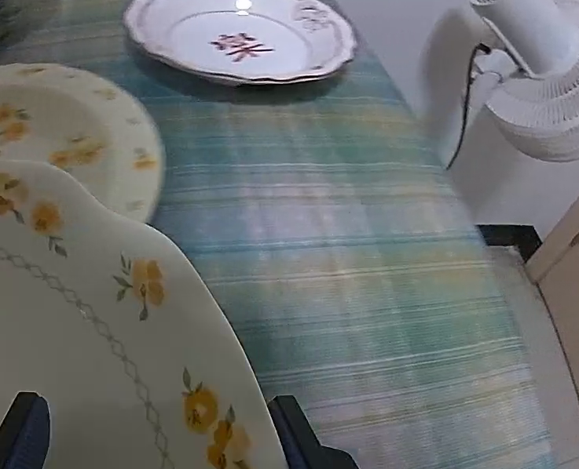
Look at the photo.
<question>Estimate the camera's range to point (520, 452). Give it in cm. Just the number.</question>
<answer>21.0</answer>
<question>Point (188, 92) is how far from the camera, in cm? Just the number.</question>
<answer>32.2</answer>
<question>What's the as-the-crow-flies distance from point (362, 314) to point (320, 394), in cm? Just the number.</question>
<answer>4.9</answer>
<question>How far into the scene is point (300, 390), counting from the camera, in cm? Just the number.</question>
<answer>20.8</answer>
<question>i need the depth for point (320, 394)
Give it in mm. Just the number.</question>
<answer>209</answer>
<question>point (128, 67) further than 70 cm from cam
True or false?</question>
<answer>False</answer>
